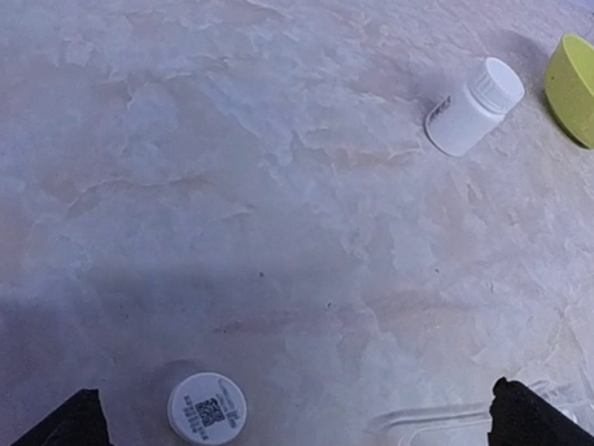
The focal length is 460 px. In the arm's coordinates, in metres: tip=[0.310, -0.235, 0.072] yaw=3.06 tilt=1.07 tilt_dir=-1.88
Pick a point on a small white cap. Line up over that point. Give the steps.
Small white cap: at (494, 86)
Where the gripper would land: (235, 428)
Error right in the image ~ 0.117 m
Error up in the image ~ 0.154 m
Image right, in the arm's axes = (cos(yaw), sin(yaw)) = (cos(3.06), sin(3.06)) = (-0.997, 0.082)
Image up, in the arm's axes = (-sin(yaw), cos(yaw)) = (-0.082, -0.997)
Move = error right * image right + error up * image up = 0.117 * (-0.997, 0.082) + 0.154 * (-0.082, -0.997) = (-0.129, -0.144) m
New position = tip + move = (0.310, -0.235) + (-0.129, -0.144) = (0.181, -0.379) m
Distance to move = sqrt((-0.129)**2 + (-0.144)**2) = 0.193 m
Lined up already (within 0.02 m)? 0.193 >= 0.02, so no
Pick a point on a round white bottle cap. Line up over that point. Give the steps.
Round white bottle cap: at (206, 406)
Where the gripper would land: (235, 428)
Error right in the image ~ -0.010 m
Error up in the image ~ 0.007 m
Image right, in the arm's axes = (cos(yaw), sin(yaw)) = (cos(3.06), sin(3.06)) = (-0.997, 0.082)
Image up, in the arm's axes = (-sin(yaw), cos(yaw)) = (-0.082, -0.997)
Move = error right * image right + error up * image up = -0.010 * (-0.997, 0.082) + 0.007 * (-0.082, -0.997) = (0.009, -0.008) m
New position = tip + move = (0.310, -0.235) + (0.009, -0.008) = (0.319, -0.243) m
Distance to move = sqrt(0.009**2 + (-0.008)**2) = 0.012 m
Lined up already (within 0.02 m)? 0.012 < 0.02, so yes
